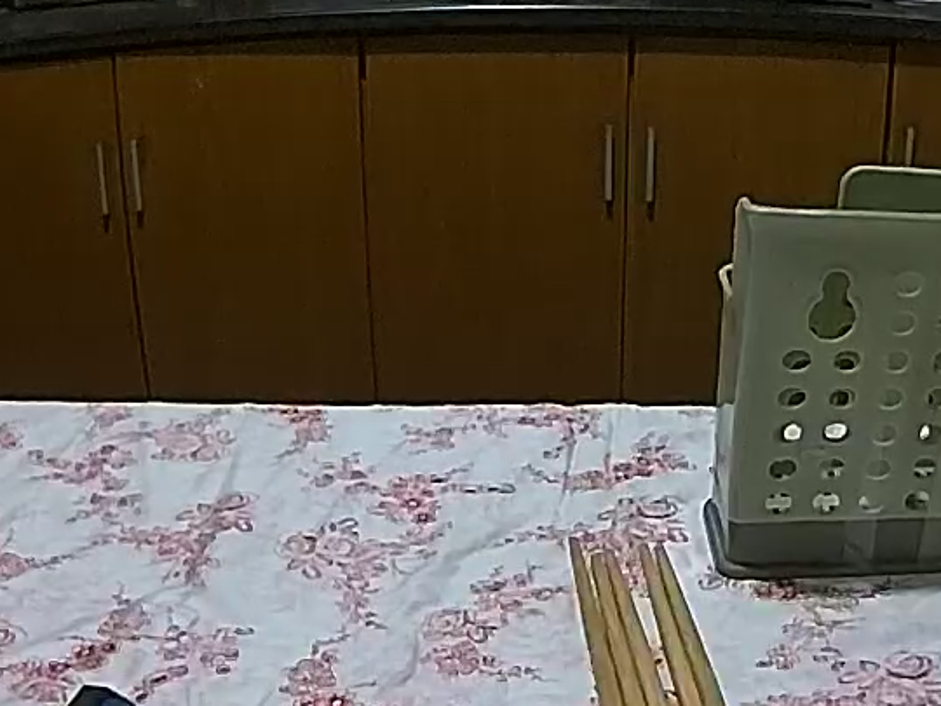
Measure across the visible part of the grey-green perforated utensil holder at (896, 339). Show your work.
Physical size ≈ 15.7 cm
Edges: (897, 570), (918, 170)
Size in pixels = sqrt((918 - 897)^2 + (570 - 170)^2) = 401 px
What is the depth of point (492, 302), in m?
1.605
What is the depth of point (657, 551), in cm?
41.5
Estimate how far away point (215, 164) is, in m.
1.505
